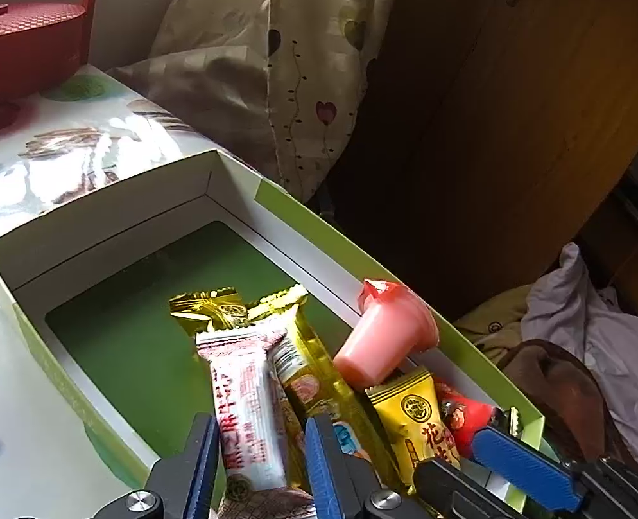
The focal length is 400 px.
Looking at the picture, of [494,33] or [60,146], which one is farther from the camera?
[494,33]

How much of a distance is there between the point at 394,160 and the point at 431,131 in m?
0.113

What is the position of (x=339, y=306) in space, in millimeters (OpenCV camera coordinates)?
(11, 26, 219)

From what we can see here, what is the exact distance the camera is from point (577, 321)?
0.790m

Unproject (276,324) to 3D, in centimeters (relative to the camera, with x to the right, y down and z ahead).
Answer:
(-1.8, 2.8, 16.8)

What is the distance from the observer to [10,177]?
0.656 feet

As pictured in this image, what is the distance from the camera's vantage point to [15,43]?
0.242 metres

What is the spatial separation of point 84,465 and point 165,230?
13.4 centimetres

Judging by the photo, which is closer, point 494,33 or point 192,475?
point 192,475

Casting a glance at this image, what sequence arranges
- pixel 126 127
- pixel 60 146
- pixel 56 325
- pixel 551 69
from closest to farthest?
pixel 56 325 < pixel 60 146 < pixel 126 127 < pixel 551 69

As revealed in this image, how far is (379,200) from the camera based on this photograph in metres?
0.951

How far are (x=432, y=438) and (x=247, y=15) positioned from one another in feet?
2.262

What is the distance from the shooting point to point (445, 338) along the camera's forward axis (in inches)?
7.72

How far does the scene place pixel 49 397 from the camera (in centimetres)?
12.3

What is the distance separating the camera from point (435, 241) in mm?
927

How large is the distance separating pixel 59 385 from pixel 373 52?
0.650m

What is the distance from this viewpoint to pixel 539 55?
63.9 centimetres

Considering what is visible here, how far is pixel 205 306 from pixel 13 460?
0.341 feet

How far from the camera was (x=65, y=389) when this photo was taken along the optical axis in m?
0.111

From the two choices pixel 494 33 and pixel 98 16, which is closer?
pixel 98 16

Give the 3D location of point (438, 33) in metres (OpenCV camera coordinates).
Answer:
(0.262, -0.476, 0.701)

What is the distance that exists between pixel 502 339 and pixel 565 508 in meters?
0.722

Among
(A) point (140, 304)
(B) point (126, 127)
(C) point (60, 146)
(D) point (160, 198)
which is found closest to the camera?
(A) point (140, 304)
